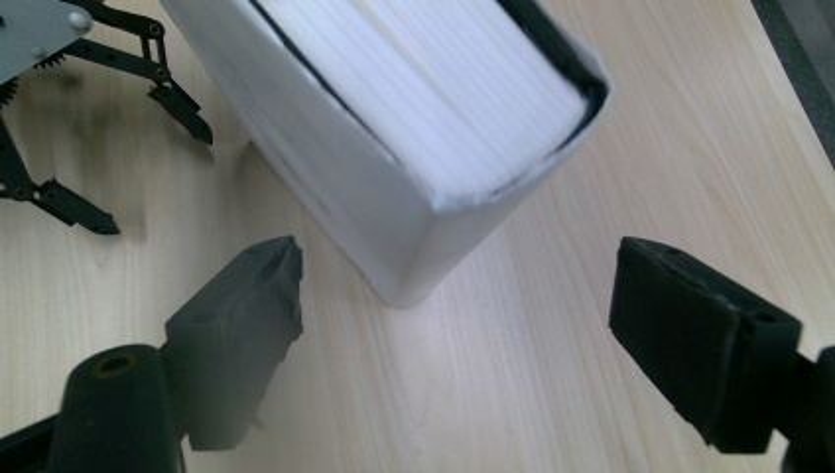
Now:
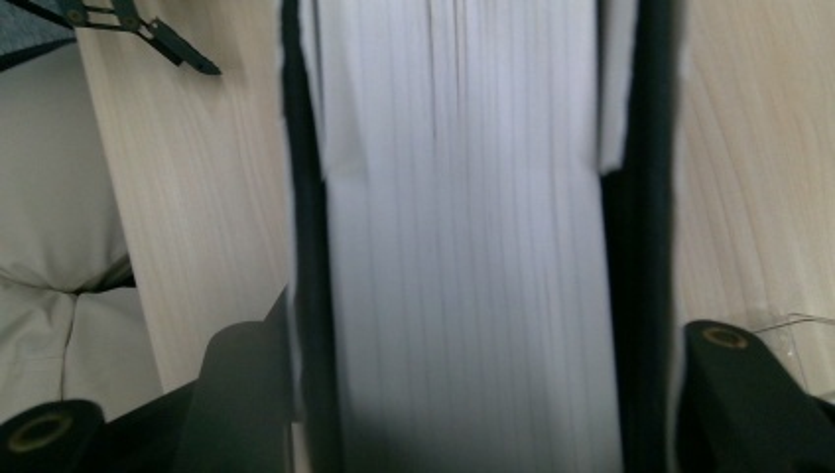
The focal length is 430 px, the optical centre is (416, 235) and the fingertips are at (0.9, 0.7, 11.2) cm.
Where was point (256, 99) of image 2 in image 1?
[151, 248]
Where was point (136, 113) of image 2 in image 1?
[16, 265]
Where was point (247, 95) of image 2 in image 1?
[142, 246]
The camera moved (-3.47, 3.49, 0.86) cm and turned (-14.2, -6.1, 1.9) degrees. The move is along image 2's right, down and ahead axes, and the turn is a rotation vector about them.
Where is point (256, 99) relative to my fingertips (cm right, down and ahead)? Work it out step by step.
Same point in image 1: (151, 248)
Lens distortion: small
Without the rotation = (151, 248) rotated by (14.2, 6.1, -1.9) degrees = (205, 150)
Parallax in x = 205 - 256 = -51 px
Pixels from centre = 205 - 416 = -211 px
Depth = (focal length · move right - pixels from centre · move ahead) / parallax = (430 · (-3.47) - (-211) · 0.86) / (-51) = (-1492.1 - (-181.46)) / (-51) = -1310.64 / (-51) = 25.7 cm
Right of the camera = (x - centre x) · depth / focal length = (256 - 416) · 25.7 / 430 = -9.6 cm
Down from the camera = (y - centre y) · depth / focal length = (99 - 235) · 25.7 / 430 = -8.1 cm
From the fingertips = (right, down, depth) - fingertips = (-9.6, -8.1, 25.7) - (0.9, 0.7, 11.2) = (-10.5, -8.8, 14.5) cm
Between the fingers? no
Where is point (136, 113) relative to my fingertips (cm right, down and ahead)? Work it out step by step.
Same point in image 1: (16, 265)
Lens distortion: small
Without the rotation = (16, 265) rotated by (14.2, 6.1, -1.9) degrees = (90, 171)
Parallax in y = 171 - 113 = 58 px
Pixels from centre = 171 - 235 = -64 px
Depth = (focal length · move down - pixels from centre · move ahead) / parallax = (430 · 3.49 - (-64) · 0.86) / 58 = (1500.7 - (-55.04)) / 58 = 1555.74 / 58 = 26.8 cm
Right of the camera ≈ -17.6 cm
Down from the camera ≈ -7.8 cm
From the fingertips = (right, down, depth) - fingertips = (-17.6, -7.8, 26.8) - (0.9, 0.7, 11.2) = (-18.5, -8.5, 15.6) cm
Between the fingers? no
